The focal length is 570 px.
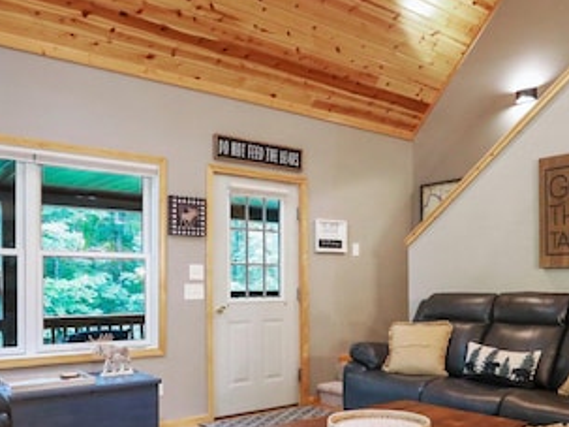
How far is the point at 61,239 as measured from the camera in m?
4.23

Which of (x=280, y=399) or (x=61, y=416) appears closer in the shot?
(x=61, y=416)

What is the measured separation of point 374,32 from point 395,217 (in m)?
1.83

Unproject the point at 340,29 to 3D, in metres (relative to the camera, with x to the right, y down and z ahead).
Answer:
(0.49, -1.52, 4.97)

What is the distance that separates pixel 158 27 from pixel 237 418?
303 centimetres

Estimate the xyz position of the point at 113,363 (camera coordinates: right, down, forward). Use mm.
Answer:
(-1092, 977, 3690)

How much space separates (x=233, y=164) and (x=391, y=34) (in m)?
1.85

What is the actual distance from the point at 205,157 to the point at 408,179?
7.85 ft

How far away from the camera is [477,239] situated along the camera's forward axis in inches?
172

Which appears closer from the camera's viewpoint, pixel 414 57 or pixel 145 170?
pixel 145 170

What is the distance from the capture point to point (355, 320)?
5.54 m

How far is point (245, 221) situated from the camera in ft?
16.5

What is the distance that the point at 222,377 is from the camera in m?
4.66

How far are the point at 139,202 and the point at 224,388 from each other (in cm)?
164

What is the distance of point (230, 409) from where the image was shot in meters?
4.66

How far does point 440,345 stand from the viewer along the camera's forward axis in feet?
12.6

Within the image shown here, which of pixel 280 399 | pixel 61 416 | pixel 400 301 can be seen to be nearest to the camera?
pixel 61 416

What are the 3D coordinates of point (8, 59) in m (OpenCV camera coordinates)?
(-1.77, -0.97, 3.98)

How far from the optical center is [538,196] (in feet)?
13.2

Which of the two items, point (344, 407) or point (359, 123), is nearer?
point (344, 407)

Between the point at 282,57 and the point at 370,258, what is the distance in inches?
82.6

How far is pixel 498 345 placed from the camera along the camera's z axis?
11.9 ft

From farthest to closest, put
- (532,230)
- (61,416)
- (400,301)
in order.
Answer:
(400,301)
(532,230)
(61,416)
